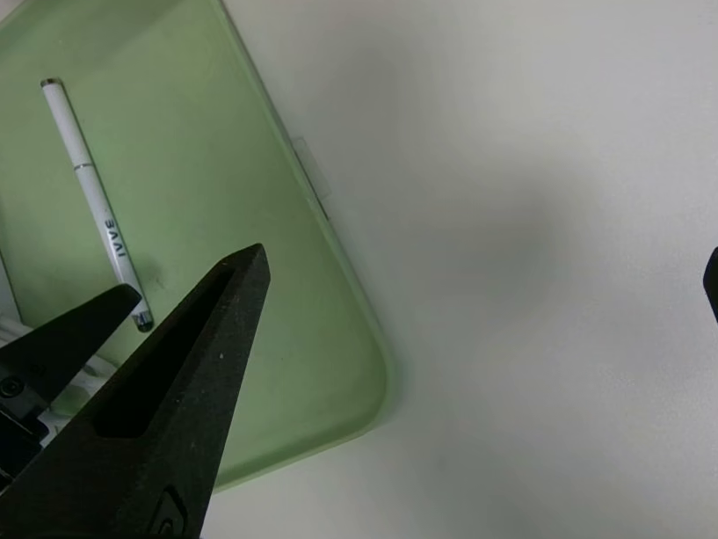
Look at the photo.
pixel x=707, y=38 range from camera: 206 millimetres.
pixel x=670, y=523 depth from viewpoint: 231 millimetres.
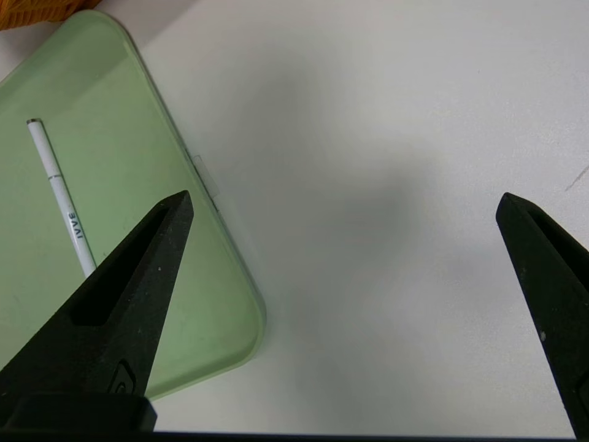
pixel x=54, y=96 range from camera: 309 millimetres.
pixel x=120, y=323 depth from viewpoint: 73 millimetres.
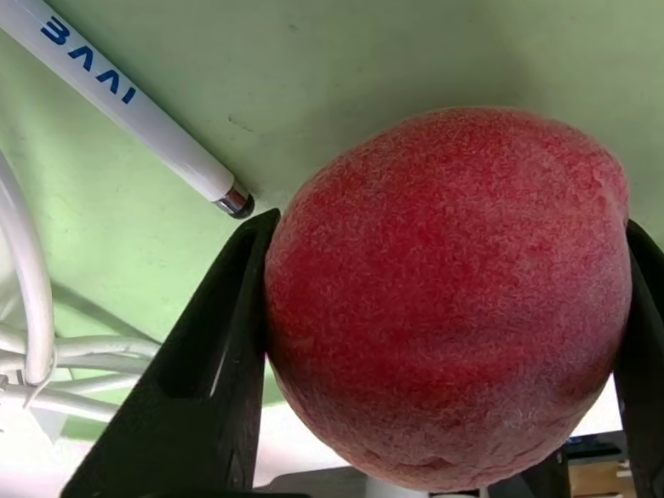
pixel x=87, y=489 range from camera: 69 millimetres.
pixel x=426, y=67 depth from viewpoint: 111 millimetres.
